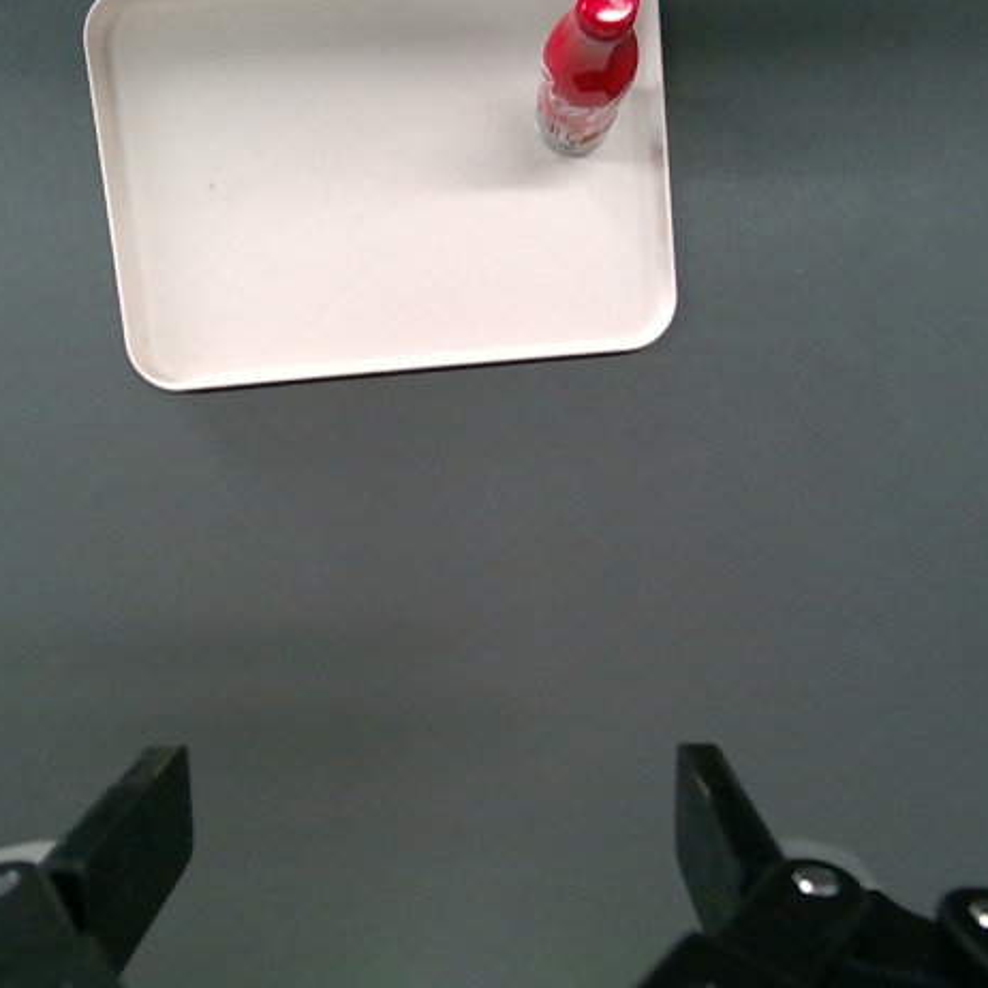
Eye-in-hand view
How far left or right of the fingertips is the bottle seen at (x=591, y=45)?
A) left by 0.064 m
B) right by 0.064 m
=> B
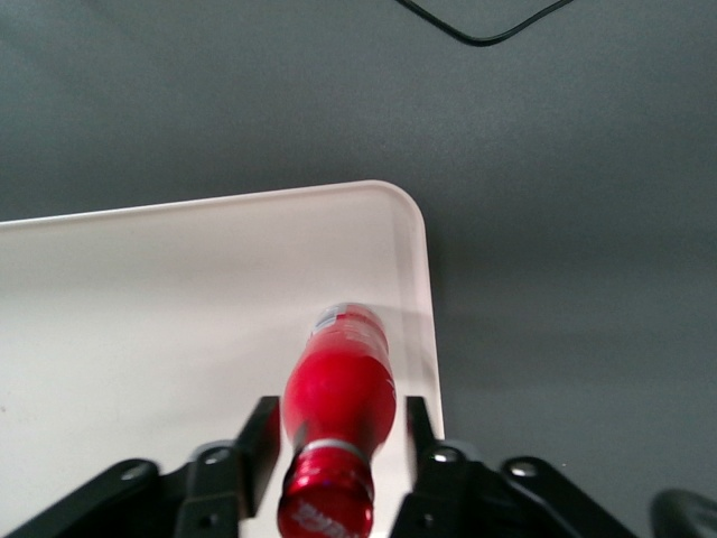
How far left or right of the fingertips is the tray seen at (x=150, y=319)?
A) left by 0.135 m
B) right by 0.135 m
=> A
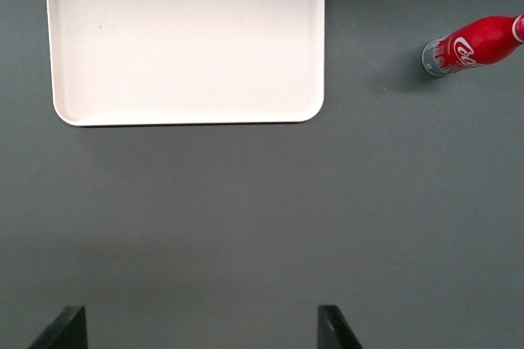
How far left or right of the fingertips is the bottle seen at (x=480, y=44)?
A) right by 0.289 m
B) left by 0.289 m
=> A
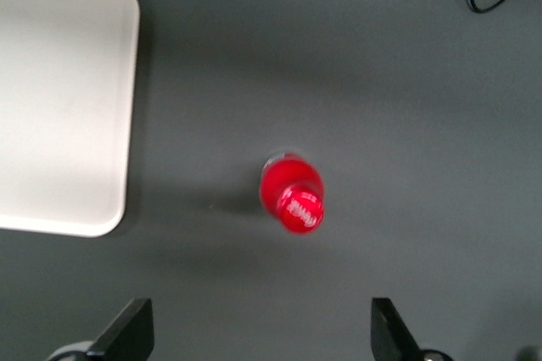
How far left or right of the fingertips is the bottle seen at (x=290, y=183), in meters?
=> Right by 0.016 m
